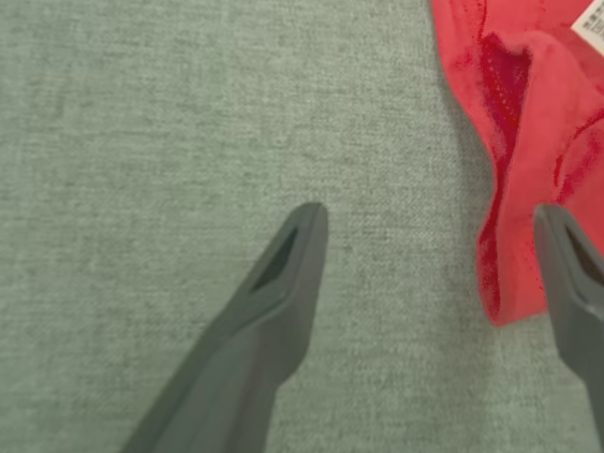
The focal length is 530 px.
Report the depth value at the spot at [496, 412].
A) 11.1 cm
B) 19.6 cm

A) 11.1 cm

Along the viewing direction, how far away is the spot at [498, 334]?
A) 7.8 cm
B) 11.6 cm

B) 11.6 cm

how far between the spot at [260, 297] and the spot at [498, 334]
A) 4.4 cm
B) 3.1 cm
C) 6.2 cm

C) 6.2 cm

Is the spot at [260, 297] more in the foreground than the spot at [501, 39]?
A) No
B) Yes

B) Yes

